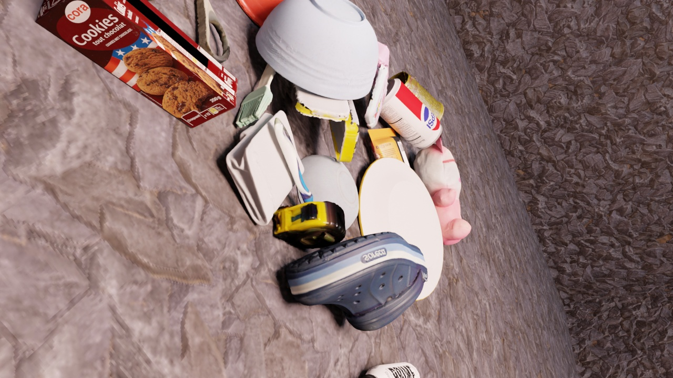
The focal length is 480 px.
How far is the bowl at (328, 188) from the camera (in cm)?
59.3
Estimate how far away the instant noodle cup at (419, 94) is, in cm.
96.4
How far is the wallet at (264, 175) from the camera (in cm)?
49.1
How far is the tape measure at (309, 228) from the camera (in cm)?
50.3
